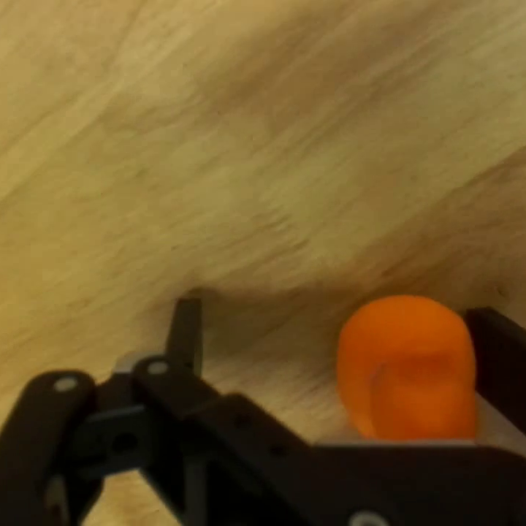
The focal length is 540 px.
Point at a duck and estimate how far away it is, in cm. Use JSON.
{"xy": [404, 358], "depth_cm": 13.5}
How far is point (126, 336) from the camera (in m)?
0.17
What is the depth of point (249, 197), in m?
0.16
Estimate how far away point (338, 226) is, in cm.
15.4
